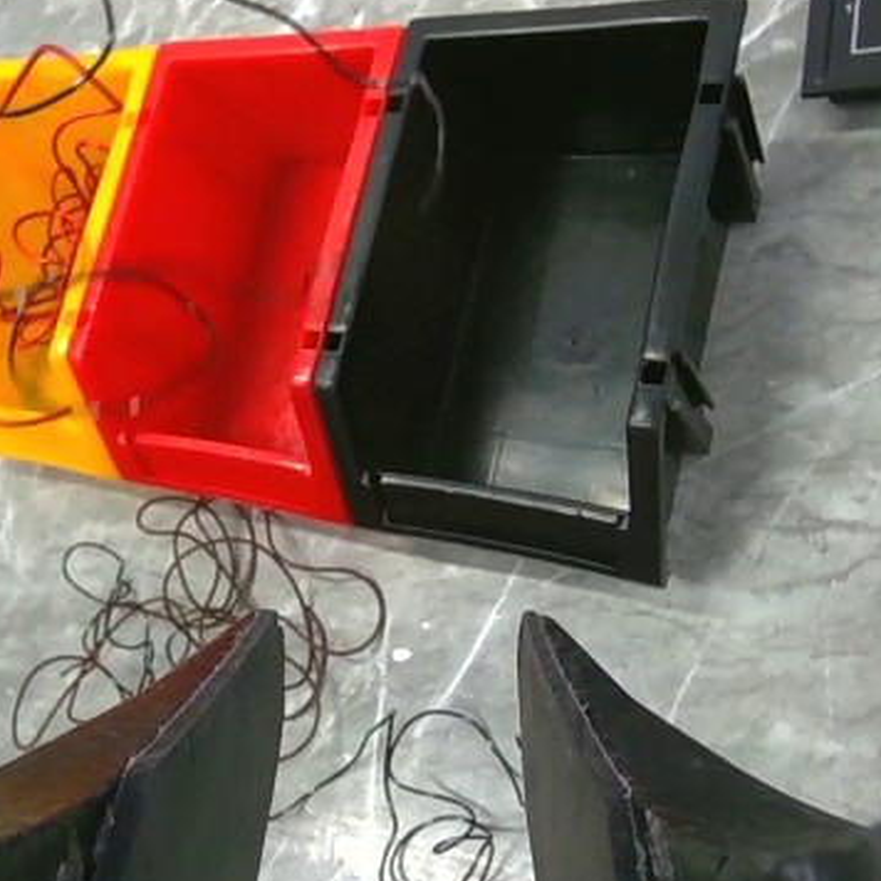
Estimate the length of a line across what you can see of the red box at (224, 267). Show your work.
Real span ≈ 18.2 cm
Endpoints: (205, 493), (245, 37)
Apparent span = √((245 - 205)² + (493 - 37)²) = 458 px
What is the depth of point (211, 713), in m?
0.103
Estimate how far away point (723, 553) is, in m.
0.339
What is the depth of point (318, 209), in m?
0.447
